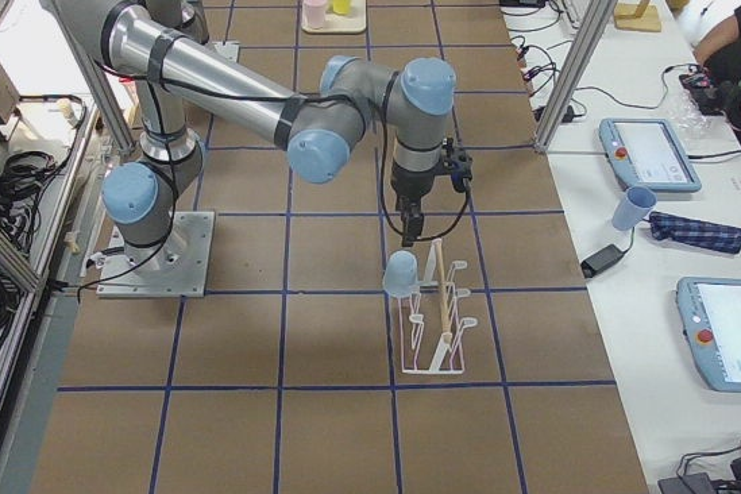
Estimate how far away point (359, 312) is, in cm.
115.5
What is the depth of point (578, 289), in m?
1.182
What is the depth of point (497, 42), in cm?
168.1
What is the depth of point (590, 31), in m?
1.107
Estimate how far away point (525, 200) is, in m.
1.317
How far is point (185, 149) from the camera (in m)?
1.066
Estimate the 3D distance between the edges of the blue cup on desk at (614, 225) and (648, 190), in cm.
12.0
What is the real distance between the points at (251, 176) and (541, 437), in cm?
97.4
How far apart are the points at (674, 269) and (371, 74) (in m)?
1.042
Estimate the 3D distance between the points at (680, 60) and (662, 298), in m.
1.064
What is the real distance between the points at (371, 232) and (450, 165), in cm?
45.9
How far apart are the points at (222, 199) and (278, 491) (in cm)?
77.3
